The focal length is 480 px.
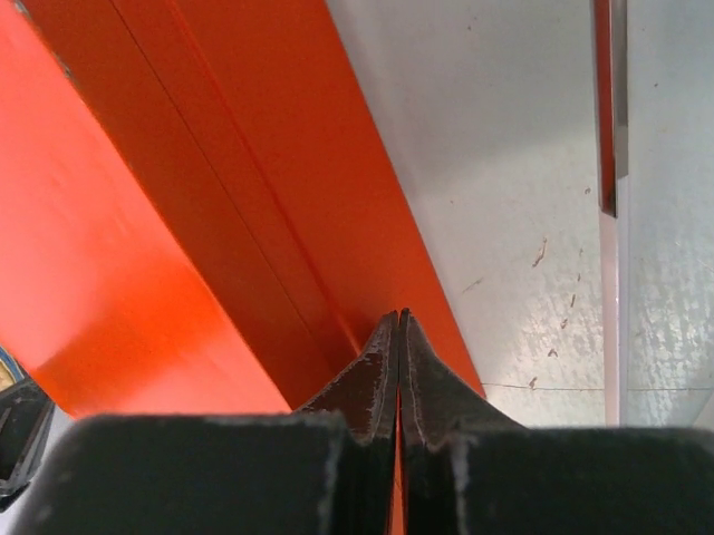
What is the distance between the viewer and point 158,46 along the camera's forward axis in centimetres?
10.3

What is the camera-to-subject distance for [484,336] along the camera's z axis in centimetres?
18.2

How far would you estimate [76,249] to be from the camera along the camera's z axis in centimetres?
14.7

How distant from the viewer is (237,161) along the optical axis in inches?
4.58

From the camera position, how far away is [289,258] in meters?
0.127

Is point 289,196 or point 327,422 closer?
point 327,422

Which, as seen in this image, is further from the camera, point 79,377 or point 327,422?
point 79,377

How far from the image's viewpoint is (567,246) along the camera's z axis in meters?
0.141

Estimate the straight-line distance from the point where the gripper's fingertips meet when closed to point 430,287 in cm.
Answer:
3.0

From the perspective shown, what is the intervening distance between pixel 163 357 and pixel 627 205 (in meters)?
0.149

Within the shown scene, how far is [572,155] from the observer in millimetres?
124

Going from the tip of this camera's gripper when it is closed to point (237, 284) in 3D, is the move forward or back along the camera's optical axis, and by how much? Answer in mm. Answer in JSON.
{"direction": "back", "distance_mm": 32}

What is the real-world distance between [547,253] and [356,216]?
0.061 meters

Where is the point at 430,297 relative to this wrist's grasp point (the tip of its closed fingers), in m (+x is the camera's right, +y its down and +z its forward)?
(0.014, -0.006, 0.025)

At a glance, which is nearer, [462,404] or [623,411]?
[462,404]

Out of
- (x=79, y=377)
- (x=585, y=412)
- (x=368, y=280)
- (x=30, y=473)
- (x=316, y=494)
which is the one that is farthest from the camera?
(x=30, y=473)

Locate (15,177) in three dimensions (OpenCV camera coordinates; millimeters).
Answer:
(-92, -24, 139)

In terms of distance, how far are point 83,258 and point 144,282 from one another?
0.030 meters

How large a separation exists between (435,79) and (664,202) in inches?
2.76

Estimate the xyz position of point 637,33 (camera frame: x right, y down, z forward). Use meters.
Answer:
(0.062, -0.052, 0.101)

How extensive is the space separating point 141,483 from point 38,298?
0.205 m

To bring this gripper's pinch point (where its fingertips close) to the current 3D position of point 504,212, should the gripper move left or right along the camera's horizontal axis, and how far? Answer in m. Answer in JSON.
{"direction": "right", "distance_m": 0.033}

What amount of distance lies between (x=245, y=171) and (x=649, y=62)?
9.7cm

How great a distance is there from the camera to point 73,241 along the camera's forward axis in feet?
0.474

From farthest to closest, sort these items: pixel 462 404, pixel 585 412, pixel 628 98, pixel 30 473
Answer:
pixel 30 473 > pixel 585 412 > pixel 628 98 > pixel 462 404

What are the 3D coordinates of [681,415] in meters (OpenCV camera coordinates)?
(0.110, 0.050, 0.152)

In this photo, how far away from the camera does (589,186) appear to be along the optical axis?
0.126 m
